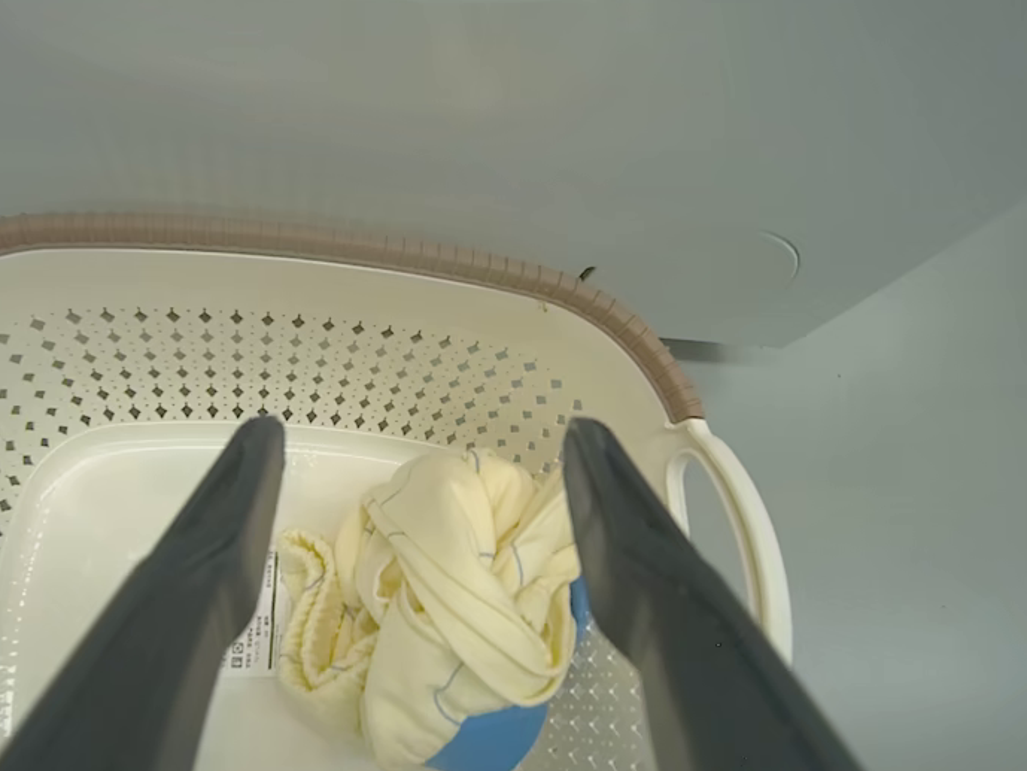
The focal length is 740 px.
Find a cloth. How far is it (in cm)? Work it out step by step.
Location: (428, 642)
Edges: (375, 488), (488, 710)
Apparent size = sqrt((488 - 375)**2 + (710 - 488)**2) = 249 px
Real size ~ 8.4 cm
Depth = focal length * real size / apparent size = 740 * 8.4 / 249 = 25.0 cm
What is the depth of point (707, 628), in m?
0.070
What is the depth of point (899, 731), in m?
0.367
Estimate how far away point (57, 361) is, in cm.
28.0
